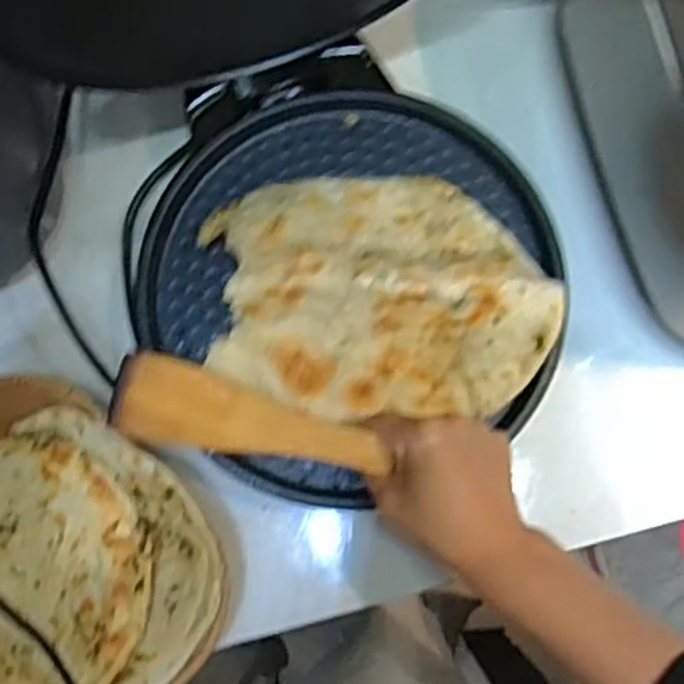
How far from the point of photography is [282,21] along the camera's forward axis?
1.719 feet

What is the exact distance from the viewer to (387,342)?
53.0 cm

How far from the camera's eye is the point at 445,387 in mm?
539

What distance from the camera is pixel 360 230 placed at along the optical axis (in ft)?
1.796

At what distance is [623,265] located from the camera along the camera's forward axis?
601 millimetres

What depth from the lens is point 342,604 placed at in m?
0.581

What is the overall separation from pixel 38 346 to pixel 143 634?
0.228 metres

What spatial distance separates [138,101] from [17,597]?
0.390 m

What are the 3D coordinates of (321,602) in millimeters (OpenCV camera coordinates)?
(-14, 185, 579)

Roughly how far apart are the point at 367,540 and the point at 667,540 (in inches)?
23.89

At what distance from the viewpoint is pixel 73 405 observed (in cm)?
53.6

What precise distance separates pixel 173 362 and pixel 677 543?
781 millimetres

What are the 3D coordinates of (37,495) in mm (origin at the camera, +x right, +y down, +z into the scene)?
(-200, 101, 536)

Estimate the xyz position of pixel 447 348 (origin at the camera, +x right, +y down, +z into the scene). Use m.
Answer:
(0.070, 0.004, 0.531)

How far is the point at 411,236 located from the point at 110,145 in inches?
10.73

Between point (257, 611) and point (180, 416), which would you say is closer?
point (180, 416)

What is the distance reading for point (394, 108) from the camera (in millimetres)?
591

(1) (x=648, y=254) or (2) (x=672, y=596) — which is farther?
(2) (x=672, y=596)

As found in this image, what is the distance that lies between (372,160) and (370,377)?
0.162 meters

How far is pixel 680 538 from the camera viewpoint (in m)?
1.012

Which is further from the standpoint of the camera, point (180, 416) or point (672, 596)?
point (672, 596)

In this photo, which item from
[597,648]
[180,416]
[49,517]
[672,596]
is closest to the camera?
[597,648]

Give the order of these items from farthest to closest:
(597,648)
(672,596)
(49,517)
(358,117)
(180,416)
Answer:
(672,596) → (358,117) → (49,517) → (180,416) → (597,648)
